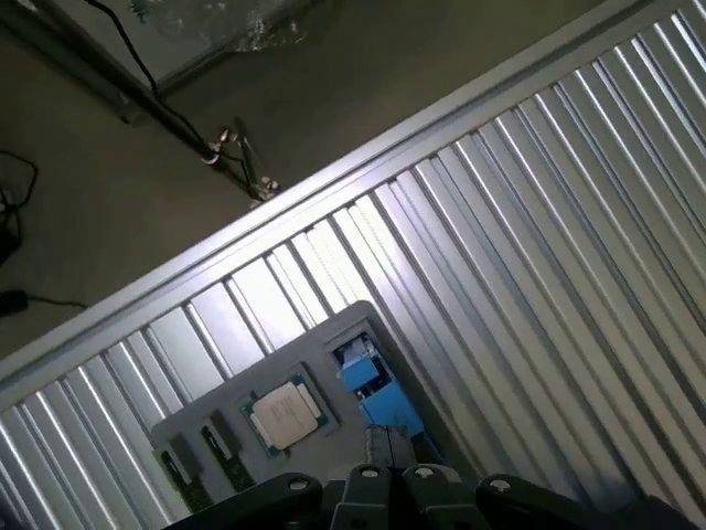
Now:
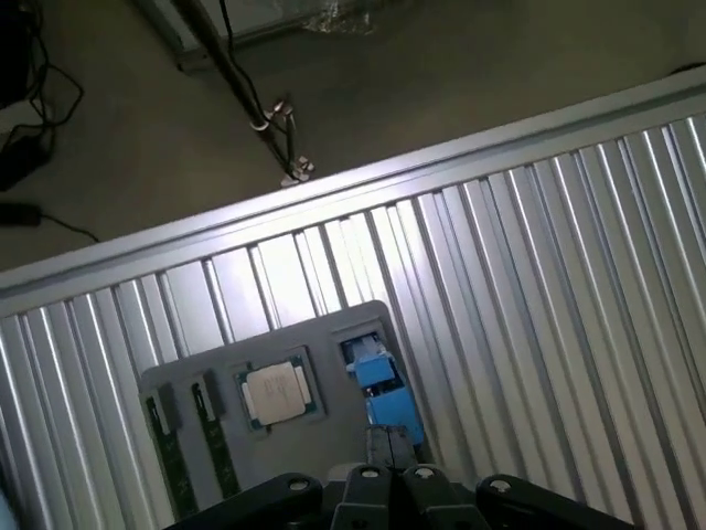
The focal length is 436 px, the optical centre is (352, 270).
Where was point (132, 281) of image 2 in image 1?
[119, 342]
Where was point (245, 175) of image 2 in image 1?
[215, 208]
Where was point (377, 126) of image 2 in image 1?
[331, 128]
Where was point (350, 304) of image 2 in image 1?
[335, 310]
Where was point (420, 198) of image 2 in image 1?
[377, 190]
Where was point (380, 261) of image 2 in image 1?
[354, 261]
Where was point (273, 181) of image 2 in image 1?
[241, 208]
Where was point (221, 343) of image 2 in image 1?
[221, 381]
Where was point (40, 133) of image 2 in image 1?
[5, 218]
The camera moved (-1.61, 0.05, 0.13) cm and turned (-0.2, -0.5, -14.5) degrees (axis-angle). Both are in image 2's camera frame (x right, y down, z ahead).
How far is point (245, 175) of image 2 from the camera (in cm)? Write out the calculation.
Match in image 1: (215, 208)
Lens distortion: small
Corrected for the turn = (215, 208) rotated by (0.2, 0.5, 14.5) degrees = (239, 175)
Shift in x = 239 - 245 = -6 px, too small to triangulate
Estimated depth ≈ 119.7 cm
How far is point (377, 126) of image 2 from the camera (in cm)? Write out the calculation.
Match in image 1: (331, 128)
Lens distortion: small
Corrected for the turn = (331, 128) rotated by (0.2, 0.5, 14.5) degrees = (371, 126)
Shift in x = 371 - 377 = -6 px, too small to triangulate
Estimated depth ≈ 119.8 cm
